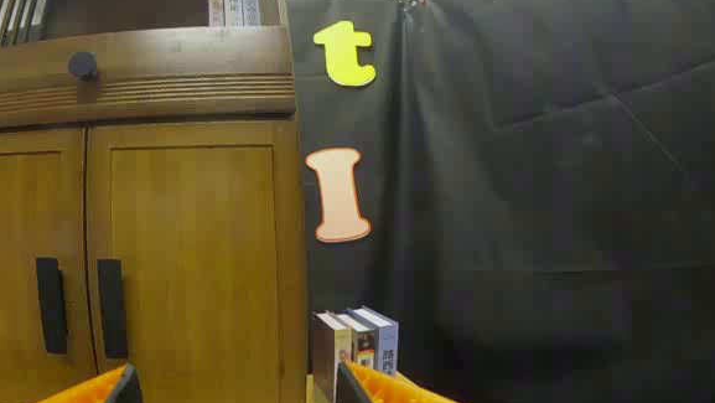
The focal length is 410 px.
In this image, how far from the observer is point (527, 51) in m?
0.83

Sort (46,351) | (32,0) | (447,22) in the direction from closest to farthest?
(46,351)
(32,0)
(447,22)

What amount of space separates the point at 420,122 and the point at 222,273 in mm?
906

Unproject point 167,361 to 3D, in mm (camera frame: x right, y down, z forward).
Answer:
(-226, 237, 425)

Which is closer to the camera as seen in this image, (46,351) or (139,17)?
(46,351)

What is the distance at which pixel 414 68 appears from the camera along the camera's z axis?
124.4cm

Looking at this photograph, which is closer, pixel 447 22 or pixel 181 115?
pixel 181 115

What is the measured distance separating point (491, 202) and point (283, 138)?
2.028 feet

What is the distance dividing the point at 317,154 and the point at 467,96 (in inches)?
19.78

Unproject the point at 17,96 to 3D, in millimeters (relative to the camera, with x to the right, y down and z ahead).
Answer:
(-441, -165, 367)

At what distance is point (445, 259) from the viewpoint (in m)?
1.03

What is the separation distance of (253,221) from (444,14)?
103.1cm

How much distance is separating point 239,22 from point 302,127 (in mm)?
540

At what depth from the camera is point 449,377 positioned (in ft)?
3.11

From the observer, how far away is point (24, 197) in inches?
14.54

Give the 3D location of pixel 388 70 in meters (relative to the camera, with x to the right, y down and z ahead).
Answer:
(0.129, -0.508, 1.317)

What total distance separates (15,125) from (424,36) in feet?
3.92

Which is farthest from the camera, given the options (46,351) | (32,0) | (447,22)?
(447,22)

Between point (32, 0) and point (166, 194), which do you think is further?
point (32, 0)

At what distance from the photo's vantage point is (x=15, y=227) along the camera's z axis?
1.186ft

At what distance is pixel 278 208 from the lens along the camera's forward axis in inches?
18.97

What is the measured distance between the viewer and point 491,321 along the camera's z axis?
2.851ft

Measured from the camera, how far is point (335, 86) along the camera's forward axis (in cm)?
127.3
